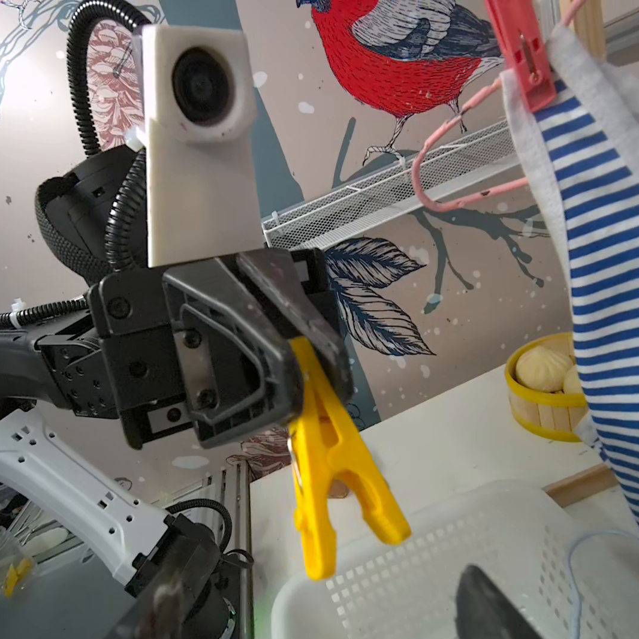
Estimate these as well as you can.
> Is the white basket near x=380, y=608 down or up from the yellow clothespin near x=328, y=451 as it appears in the image?
down
> To get to the red clothespin near x=516, y=31 in this view, which way must the white basket near x=380, y=608 slide, left or right?
right
> With the camera as the reference point, is the yellow clothespin near x=328, y=451 farther or closer than the white basket near x=380, y=608?
closer
> To get to the yellow clothespin near x=328, y=451, must the red clothespin near x=516, y=31 move right or left in the picture?
left
> Which way does the red clothespin near x=516, y=31 need to move relative to the camera to reach the white basket near x=380, y=608, farther or closer?
farther
> Down or up — which way should the gripper shift in the frame to approach the red clothespin near x=516, y=31?
up
